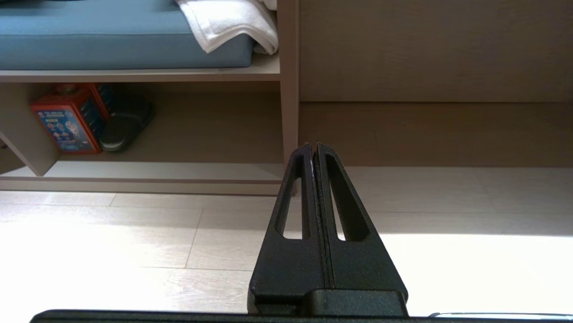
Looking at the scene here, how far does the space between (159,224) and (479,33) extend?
4.212 feet

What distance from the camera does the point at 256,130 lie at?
1059mm

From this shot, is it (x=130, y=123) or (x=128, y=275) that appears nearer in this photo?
(x=128, y=275)

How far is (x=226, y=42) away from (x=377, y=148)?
26.63 inches

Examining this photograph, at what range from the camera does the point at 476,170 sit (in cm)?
99.0

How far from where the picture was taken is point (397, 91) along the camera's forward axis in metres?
1.24

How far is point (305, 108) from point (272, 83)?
17.8cm

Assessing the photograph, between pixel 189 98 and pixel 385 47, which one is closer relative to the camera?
pixel 385 47

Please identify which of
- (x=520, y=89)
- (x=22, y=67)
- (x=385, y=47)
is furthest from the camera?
(x=520, y=89)

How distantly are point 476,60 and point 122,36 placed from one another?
120.3 cm

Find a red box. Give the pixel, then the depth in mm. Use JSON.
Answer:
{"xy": [67, 119], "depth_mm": 903}

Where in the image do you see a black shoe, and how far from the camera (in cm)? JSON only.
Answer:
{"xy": [125, 128], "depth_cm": 100.0}

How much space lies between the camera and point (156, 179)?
0.92 meters

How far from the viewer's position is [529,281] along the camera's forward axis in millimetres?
739

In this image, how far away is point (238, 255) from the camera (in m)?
0.81

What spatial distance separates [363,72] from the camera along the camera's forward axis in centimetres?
118.6

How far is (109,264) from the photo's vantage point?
805mm

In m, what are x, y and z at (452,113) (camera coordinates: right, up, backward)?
(0.670, 0.205, -1.191)

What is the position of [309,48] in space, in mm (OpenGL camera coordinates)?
(79, 447, -1131)
